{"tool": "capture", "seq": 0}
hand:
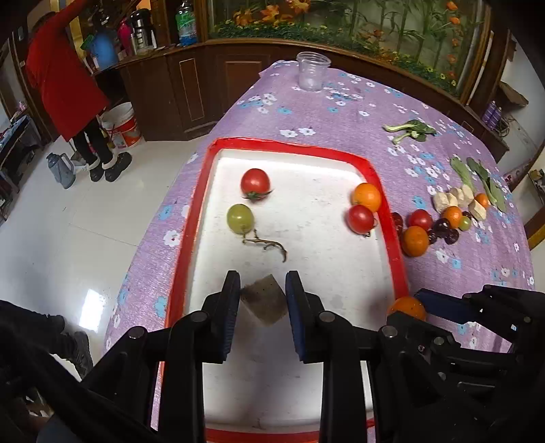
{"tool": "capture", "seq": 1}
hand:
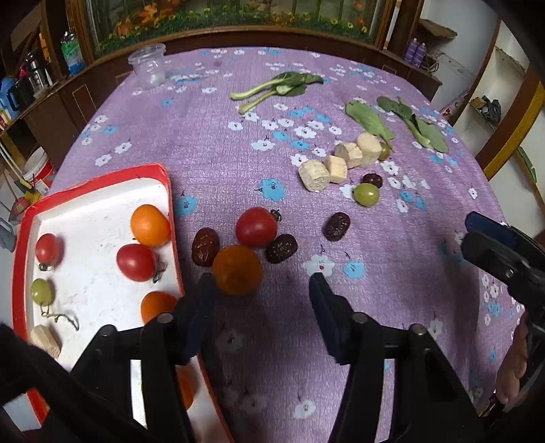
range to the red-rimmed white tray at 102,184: 166 mm
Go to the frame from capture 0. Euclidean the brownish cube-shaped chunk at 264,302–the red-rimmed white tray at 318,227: 121 mm
